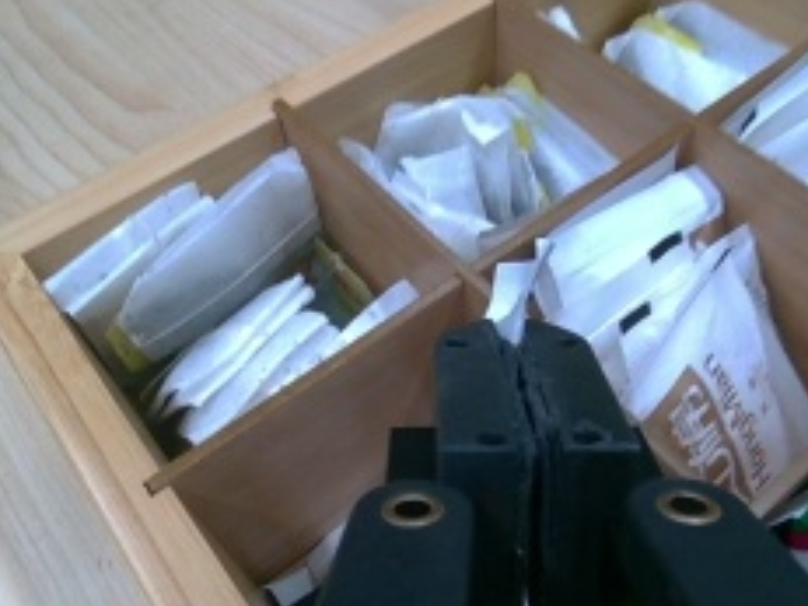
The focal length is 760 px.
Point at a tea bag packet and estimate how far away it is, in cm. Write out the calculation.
Location: (246, 243)
Opposite edges: (117, 350), (308, 186)
Apparent size = √((308 - 117)² + (350 - 186)²) = 252 px
Real size ≈ 5.9 cm
Depth = focal length · real size / apparent size = 760 · 5.9 / 252 = 17.8 cm
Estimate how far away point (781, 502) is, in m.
0.125
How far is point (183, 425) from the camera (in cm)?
16.7
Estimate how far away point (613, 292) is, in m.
0.162
